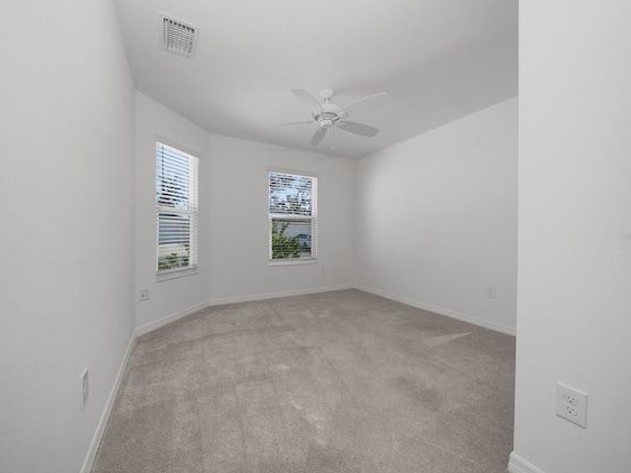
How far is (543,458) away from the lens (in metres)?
1.18

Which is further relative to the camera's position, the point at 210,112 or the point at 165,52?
the point at 210,112

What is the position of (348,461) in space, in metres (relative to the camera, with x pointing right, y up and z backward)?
(0.15, -1.08, -1.27)

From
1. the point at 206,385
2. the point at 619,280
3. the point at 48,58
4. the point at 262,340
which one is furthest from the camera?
the point at 262,340

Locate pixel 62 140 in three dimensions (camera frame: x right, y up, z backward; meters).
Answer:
(-0.96, 0.36, -0.92)

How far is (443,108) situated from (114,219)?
11.4 feet

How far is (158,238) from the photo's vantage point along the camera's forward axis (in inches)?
115

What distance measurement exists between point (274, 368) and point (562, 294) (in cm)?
183

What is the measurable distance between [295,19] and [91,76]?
1.31 meters

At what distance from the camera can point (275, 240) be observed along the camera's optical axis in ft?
14.6

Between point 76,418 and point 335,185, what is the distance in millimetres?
4531

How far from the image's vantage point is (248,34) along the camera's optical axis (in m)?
1.88

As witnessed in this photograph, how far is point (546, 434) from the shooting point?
1174 millimetres

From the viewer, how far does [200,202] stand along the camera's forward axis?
3518mm

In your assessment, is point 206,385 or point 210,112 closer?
point 206,385

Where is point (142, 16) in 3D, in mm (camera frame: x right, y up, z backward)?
(-1186, 1502, -1711)

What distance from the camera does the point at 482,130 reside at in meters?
3.25

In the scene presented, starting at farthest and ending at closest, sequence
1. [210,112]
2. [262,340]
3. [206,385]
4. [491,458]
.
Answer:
[210,112] → [262,340] → [206,385] → [491,458]

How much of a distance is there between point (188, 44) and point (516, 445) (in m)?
3.18

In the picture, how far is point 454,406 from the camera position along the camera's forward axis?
172 centimetres

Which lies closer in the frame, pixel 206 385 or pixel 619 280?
pixel 619 280

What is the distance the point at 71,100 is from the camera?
100 centimetres

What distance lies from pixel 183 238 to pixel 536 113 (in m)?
3.47
